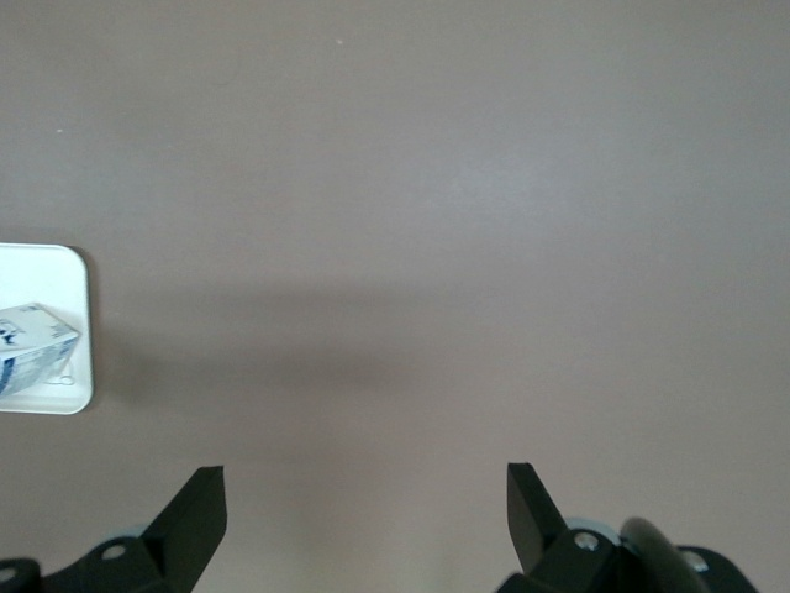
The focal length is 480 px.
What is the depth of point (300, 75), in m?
0.558
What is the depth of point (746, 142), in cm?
54.2
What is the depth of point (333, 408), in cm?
61.1
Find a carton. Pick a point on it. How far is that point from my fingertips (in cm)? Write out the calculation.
Where the fingertips would meet: pixel (366, 472), depth ≈ 16.4 cm
Carton: pixel (31, 345), depth ≈ 54.1 cm
Forward = object depth - fingertip depth = 54.1 - 16.4 = 37.7 cm
Right of the fingertips ≈ -40.9 cm
Down from the fingertips ≈ -0.6 cm
Total distance = √(forward² + right² + down²) = √(37.7² + (-40.9)² + (-0.6)²) = 55.6 cm
